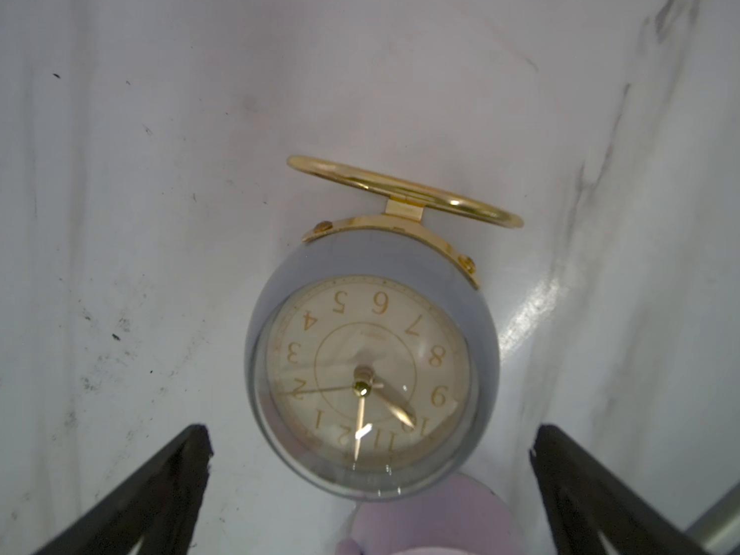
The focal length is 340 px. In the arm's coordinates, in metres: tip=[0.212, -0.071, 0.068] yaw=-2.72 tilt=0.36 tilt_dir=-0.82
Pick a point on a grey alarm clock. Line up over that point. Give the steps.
Grey alarm clock: at (368, 364)
Where the gripper would land: (377, 421)
Error right in the picture ≈ -0.003 m
Error up in the picture ≈ 0.018 m
Picture right, in the arm's axes = (cos(yaw), sin(yaw)) = (cos(-2.72), sin(-2.72)) = (-0.912, -0.409)
Picture up, in the arm's axes = (-sin(yaw), cos(yaw)) = (0.409, -0.912)
Move = error right × picture right + error up × picture up = -0.003 × (-0.912, -0.409) + 0.018 × (0.409, -0.912) = (0.010, -0.015) m
Target = tip + move = (0.212, -0.071) + (0.010, -0.015) = (0.222, -0.086) m
Distance to move = √(0.010² + (-0.015)²) = 0.018 m
Lined up already (within 0.02 m)? 0.018 < 0.02, so yes
